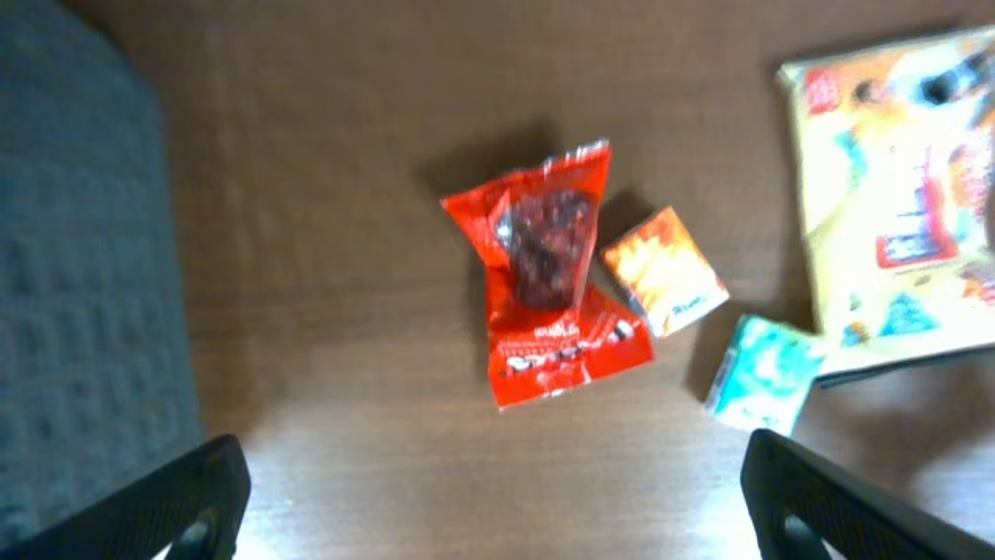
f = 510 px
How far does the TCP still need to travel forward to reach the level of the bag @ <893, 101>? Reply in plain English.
The along-axis distance from the fingertips to the bag @ <893, 101> works out to 10.4 inches.
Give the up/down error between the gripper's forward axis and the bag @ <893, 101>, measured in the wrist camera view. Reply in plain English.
In the wrist view, the vertical jog that puts the tool tip in line with the bag @ <893, 101> is 1.4 inches up.
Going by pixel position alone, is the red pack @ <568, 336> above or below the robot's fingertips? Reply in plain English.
The red pack @ <568, 336> appears above the robot's fingertips in the picture.
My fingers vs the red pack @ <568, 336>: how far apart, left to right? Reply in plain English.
To be in line with the red pack, the fingertips should slide 1.7 inches to the right.
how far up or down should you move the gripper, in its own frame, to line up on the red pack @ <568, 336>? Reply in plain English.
The TCP, moving up or down in the end effector's frame to center on the red pack @ <568, 336>, needs to go 3.9 inches down.
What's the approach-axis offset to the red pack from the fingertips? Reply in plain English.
Moving straight along its axis, the tool tip reaches the level of the red pack after 7.8 inches.
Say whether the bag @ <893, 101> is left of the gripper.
No.
